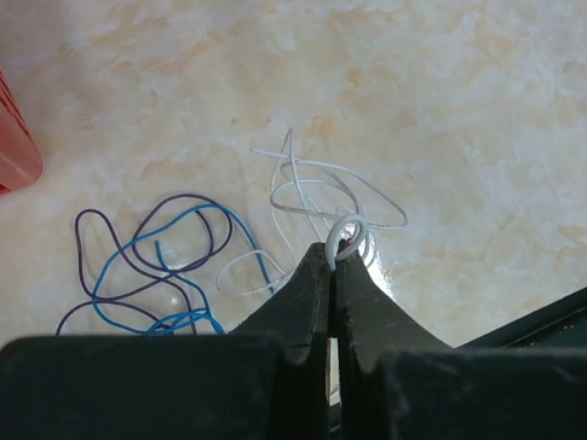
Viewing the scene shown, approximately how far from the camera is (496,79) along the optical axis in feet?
1.199

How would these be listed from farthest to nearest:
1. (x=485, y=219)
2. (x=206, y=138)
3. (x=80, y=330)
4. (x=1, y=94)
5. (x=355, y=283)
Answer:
(x=485, y=219) > (x=206, y=138) > (x=80, y=330) > (x=1, y=94) > (x=355, y=283)

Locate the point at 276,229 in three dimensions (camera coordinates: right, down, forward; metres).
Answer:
(-0.011, 0.006, 0.314)

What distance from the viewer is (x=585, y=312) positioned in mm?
352

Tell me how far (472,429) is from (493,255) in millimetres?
342

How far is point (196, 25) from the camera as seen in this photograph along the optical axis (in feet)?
1.056

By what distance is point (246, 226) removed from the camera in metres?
0.310

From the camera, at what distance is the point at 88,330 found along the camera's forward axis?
0.935 ft

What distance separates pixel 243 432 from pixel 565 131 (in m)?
0.419

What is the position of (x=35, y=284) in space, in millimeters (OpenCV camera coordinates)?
(-146, 36, 282)

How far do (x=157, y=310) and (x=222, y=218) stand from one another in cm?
6.7

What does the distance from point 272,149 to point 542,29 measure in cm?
26.4

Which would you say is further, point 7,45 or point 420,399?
point 7,45

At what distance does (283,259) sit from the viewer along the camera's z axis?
0.312 m

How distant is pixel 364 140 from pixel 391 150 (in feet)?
0.070

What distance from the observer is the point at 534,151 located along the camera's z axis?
0.363 m

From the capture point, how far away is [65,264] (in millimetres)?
287

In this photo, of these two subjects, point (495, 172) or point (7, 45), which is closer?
point (7, 45)

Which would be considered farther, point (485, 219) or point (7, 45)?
point (485, 219)

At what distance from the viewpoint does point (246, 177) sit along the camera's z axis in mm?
315

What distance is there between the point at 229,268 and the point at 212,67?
0.446ft

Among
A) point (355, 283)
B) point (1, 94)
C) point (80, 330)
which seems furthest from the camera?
point (80, 330)

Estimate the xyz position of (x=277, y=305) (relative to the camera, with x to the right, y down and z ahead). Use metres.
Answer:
(-0.003, 0.017, 0.096)
